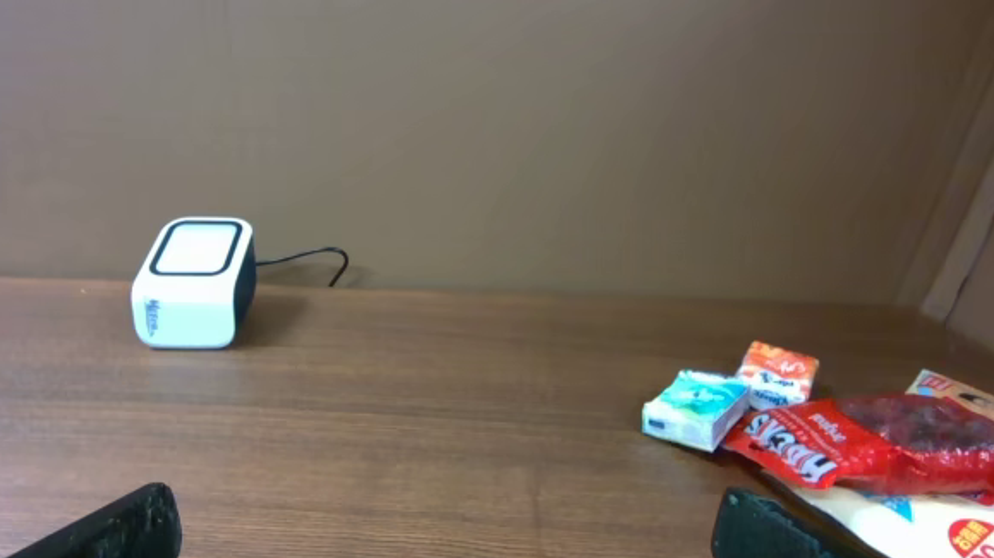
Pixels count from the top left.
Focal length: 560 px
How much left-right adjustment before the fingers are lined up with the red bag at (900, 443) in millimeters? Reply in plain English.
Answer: For the fingers to line up with the red bag, the hand should shift 261 millimetres to the right.
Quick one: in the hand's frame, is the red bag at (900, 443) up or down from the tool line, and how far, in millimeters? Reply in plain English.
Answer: In the gripper's frame, the vertical correction needed to align with the red bag at (900, 443) is 133 millimetres down.
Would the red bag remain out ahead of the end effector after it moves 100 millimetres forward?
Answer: Yes.
